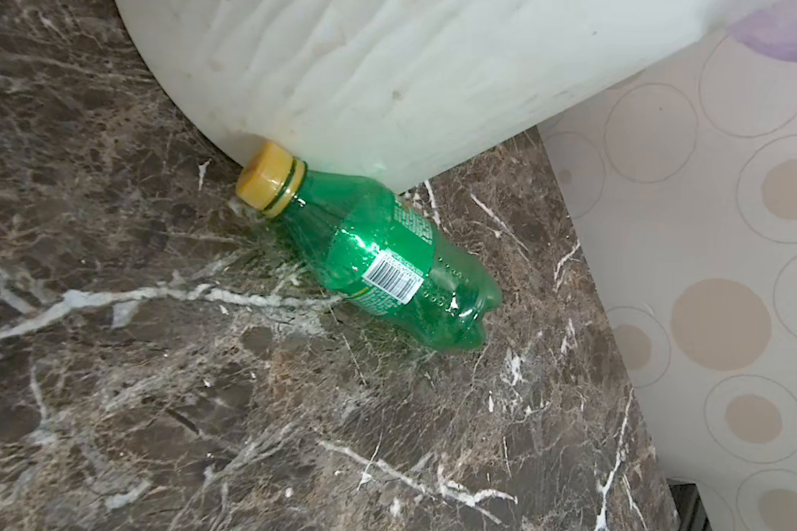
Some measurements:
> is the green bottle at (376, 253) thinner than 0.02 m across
No.
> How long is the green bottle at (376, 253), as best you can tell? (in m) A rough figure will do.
0.16 m.
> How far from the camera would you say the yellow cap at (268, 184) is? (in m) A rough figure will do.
0.23 m.
